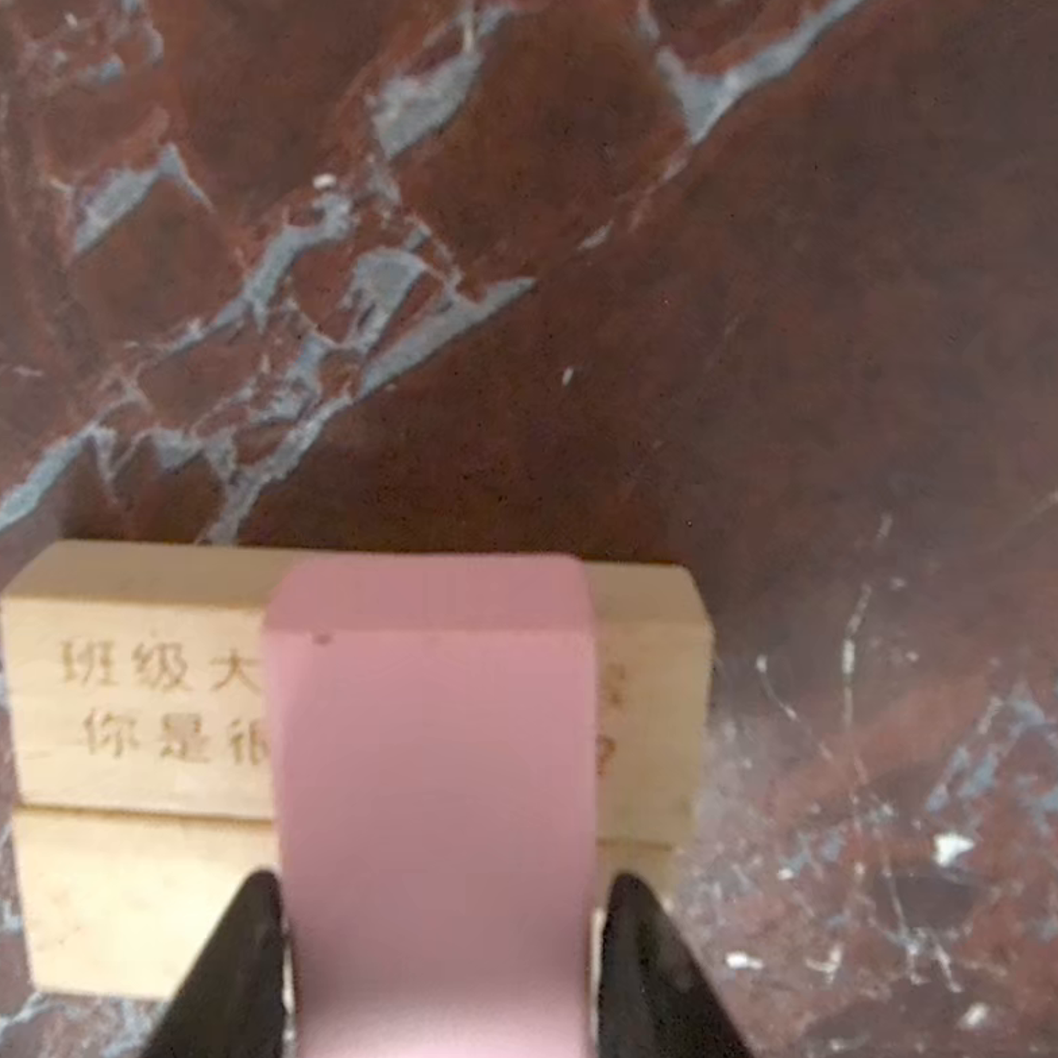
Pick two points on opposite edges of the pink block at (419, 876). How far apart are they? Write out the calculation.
Physical span ~ 2.9 cm
Edge pixels: (281, 876), (594, 876)
Apparent span = 594 - 281 = 313 px
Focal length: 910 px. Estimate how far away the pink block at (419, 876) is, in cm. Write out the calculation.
Depth = focal length * physical span / apparent span = 910 * 2.9 / 313 = 8.4 cm
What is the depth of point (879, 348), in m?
0.098
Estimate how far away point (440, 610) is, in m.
0.081
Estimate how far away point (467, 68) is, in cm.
9.4
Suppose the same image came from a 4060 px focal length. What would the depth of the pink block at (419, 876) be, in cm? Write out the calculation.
Depth = focal length * physical span / apparent span = 4060 * 2.9 / 313 = 37.6 cm
